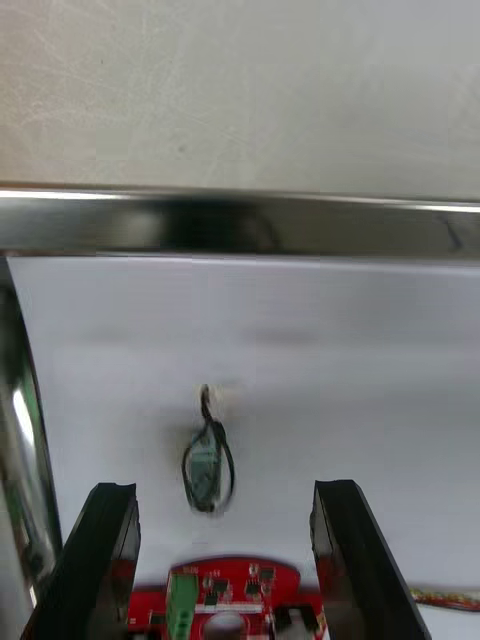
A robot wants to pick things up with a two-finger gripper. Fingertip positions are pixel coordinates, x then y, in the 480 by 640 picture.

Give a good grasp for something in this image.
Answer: [[150, 474], [253, 468]]

